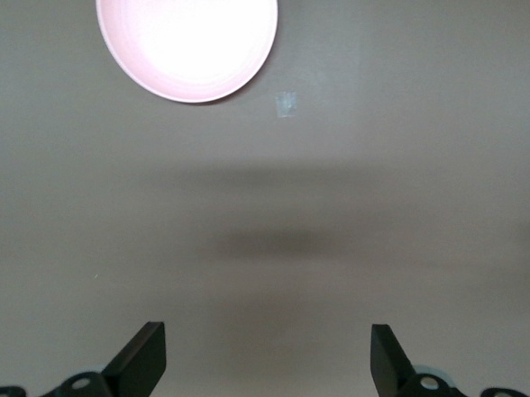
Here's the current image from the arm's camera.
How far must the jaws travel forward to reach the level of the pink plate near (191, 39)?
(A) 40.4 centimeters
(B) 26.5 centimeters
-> (B)
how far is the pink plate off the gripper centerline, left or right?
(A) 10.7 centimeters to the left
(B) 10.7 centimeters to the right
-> (A)
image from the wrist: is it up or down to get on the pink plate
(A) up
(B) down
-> (A)
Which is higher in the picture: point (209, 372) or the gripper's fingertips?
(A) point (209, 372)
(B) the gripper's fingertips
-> (B)
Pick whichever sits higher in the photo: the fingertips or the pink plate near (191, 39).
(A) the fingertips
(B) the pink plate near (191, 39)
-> (B)
